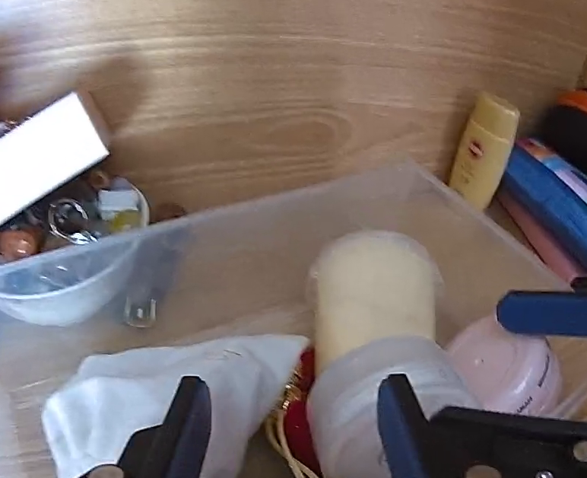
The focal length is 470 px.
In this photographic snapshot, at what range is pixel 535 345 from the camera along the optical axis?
0.176 meters

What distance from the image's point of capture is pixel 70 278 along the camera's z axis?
0.191 m

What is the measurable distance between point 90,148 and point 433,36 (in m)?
0.253

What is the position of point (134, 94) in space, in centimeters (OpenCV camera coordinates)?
(-9.4, -8.7, 25.8)

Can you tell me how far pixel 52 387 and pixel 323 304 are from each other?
0.142 metres

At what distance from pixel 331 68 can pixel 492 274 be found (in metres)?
0.170

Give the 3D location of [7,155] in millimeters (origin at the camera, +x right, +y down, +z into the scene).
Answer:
(-128, -39, 180)

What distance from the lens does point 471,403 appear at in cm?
15.2

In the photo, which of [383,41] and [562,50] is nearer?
[383,41]

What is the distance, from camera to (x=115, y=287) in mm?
210

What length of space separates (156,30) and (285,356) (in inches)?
7.60

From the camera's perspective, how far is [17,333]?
20.1 cm

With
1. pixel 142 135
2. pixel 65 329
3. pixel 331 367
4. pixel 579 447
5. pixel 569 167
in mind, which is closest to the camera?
pixel 579 447

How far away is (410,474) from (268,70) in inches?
10.14

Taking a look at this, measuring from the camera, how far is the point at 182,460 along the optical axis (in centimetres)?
8.7

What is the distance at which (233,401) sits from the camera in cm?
14.5

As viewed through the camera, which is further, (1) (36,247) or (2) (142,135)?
(2) (142,135)

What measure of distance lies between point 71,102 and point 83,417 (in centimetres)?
13.1

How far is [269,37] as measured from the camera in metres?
0.272

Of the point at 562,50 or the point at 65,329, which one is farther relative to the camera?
the point at 562,50

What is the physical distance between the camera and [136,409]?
0.132 metres

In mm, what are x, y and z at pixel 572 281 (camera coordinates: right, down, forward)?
(211, 29, 308)

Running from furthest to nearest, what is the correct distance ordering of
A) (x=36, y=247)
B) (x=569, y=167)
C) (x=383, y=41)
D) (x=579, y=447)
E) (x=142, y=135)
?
(x=569, y=167)
(x=383, y=41)
(x=142, y=135)
(x=36, y=247)
(x=579, y=447)
